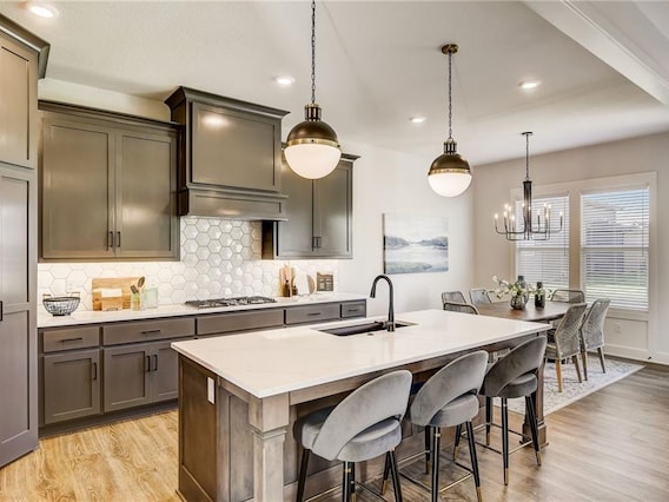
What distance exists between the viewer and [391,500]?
96.5 inches

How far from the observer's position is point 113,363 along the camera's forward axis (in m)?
3.48

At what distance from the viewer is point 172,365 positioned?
378 cm

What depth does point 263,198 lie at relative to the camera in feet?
14.4

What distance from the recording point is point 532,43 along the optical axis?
299cm

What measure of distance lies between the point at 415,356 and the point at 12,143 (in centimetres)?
287

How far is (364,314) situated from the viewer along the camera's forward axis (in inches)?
198

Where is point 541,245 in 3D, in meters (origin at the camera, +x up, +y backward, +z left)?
(0.08, -6.55, -3.12)

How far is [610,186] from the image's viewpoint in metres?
5.74

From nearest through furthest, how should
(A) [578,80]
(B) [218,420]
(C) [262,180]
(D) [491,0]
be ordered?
1. (B) [218,420]
2. (D) [491,0]
3. (A) [578,80]
4. (C) [262,180]

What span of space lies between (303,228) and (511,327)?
2.65 meters

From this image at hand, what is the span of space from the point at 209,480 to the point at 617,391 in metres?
4.08

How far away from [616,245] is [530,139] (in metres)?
1.80

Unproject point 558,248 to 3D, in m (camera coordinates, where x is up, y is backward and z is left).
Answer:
(0.04, -6.34, -3.28)

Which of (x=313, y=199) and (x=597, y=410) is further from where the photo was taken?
(x=313, y=199)

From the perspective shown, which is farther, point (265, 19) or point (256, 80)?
point (256, 80)

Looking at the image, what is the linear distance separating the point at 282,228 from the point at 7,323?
2.57 meters

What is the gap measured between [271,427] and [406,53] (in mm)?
2676

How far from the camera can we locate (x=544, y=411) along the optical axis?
3.81m

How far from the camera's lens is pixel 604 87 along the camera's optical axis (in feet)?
12.6

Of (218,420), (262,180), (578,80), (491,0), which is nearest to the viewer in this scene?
(218,420)

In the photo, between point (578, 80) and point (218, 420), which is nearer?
point (218, 420)

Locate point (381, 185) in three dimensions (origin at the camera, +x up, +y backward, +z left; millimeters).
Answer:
(921, -6135, -656)
